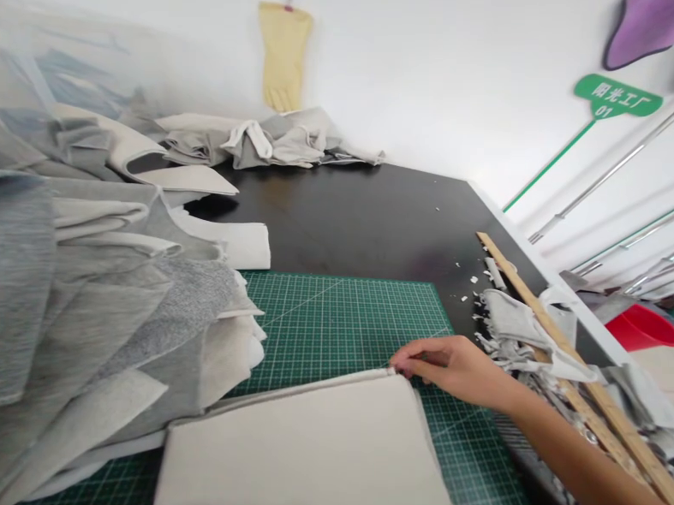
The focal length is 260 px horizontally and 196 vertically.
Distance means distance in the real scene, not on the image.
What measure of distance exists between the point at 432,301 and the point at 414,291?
1.38 inches

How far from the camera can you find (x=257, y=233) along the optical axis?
45.6 cm

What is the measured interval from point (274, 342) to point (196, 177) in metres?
0.457

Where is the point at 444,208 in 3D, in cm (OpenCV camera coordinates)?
(40.9, -21.8, 94.5)

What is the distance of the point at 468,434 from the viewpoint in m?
0.264

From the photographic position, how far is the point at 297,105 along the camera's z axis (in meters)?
0.815

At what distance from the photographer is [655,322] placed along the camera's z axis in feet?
4.178

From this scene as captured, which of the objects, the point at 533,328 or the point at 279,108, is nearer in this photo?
the point at 533,328

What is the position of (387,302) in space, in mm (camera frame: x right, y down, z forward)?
(78, 101, 395)

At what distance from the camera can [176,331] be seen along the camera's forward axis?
0.680 ft

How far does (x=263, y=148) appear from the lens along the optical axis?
0.703 m

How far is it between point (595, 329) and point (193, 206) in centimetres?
83.4

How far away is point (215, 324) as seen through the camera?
268mm

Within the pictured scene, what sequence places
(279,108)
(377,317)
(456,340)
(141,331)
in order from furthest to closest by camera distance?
1. (279,108)
2. (377,317)
3. (456,340)
4. (141,331)

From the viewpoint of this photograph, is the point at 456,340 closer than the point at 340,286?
Yes

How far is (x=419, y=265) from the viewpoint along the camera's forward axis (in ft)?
3.303

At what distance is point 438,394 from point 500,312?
0.628 feet

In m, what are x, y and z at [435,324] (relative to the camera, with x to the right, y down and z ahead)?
(0.148, 0.142, 0.377)

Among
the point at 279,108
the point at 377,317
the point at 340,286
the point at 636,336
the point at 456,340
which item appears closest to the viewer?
the point at 456,340

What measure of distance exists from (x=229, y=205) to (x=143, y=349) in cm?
46.2

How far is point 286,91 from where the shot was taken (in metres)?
0.792

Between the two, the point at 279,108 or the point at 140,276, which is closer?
the point at 140,276

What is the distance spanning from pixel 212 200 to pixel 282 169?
0.892 feet
